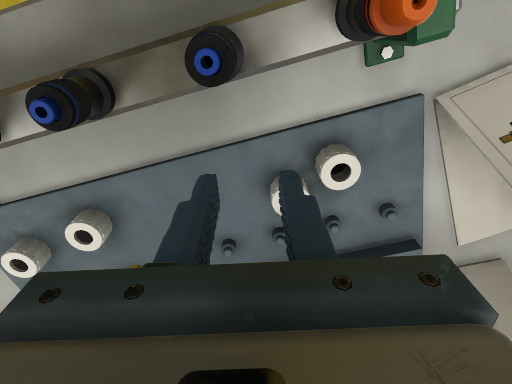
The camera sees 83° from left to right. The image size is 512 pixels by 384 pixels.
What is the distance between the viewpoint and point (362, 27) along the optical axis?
0.485 ft

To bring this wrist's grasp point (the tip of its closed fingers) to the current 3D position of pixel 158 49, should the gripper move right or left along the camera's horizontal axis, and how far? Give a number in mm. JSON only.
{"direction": "left", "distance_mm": 57}

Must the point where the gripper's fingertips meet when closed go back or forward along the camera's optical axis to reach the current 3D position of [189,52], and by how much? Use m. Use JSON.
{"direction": "back", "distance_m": 0.024}

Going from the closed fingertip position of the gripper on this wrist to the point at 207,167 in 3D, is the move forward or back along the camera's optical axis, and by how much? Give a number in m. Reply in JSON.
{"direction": "forward", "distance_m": 0.126}

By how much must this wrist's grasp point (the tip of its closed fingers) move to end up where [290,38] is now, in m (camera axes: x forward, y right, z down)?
(0.015, 0.025, -0.093)

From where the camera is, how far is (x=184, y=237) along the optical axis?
0.355ft

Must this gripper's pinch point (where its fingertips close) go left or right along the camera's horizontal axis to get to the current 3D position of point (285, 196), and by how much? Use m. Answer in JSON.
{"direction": "right", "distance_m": 0.018}

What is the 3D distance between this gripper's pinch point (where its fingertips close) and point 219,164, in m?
0.13

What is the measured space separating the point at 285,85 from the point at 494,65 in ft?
0.60

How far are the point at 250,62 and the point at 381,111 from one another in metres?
0.14

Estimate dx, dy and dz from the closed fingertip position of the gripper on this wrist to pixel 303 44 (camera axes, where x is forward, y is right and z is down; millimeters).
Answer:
(17, 34, -90)

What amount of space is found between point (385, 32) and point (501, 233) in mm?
337

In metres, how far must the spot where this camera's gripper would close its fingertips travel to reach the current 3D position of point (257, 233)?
0.17

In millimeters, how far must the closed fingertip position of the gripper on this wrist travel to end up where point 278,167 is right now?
132

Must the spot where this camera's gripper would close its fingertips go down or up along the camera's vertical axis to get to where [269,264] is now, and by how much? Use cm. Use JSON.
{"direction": "down", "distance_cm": 2.2}

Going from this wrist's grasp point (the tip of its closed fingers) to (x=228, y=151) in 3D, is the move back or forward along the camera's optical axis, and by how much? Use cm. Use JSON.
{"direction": "forward", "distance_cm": 11.8}

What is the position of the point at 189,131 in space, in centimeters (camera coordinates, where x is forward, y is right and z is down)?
(28.0, -6.4, -5.9)

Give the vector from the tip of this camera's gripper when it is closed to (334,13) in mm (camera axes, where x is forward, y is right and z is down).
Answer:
(9, 51, -104)

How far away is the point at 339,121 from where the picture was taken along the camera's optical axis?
269mm

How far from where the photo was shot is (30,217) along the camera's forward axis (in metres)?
0.32
